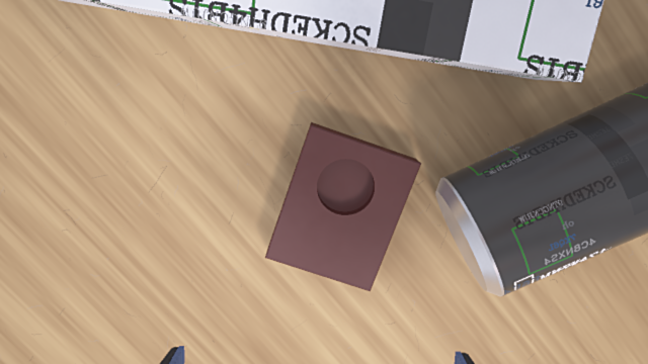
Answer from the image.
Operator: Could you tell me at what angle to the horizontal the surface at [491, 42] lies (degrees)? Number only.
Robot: 0
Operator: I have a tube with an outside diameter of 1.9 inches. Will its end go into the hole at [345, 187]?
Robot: No
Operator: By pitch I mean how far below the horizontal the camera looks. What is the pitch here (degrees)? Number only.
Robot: 77
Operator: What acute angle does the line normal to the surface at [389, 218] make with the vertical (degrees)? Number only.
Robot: 0
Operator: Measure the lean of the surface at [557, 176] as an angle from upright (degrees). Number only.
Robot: 51
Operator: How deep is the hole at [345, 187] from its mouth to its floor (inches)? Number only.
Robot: 0.2
